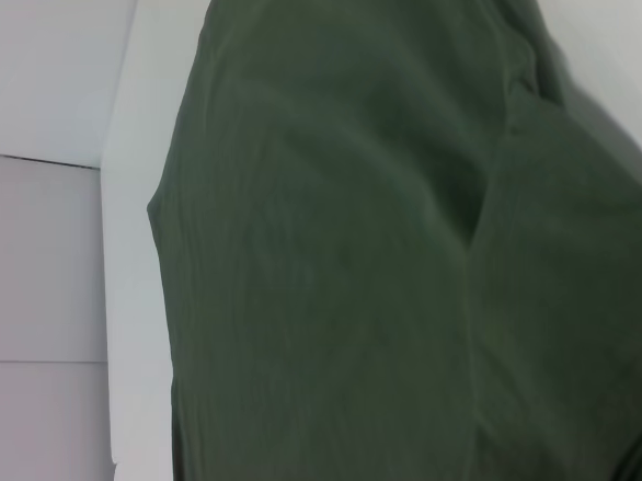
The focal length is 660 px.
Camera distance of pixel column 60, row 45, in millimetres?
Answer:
About 1048 mm
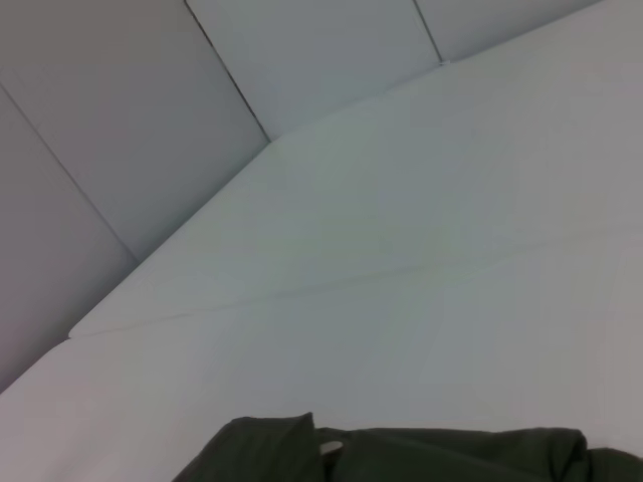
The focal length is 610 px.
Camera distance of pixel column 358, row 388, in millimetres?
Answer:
About 371 mm
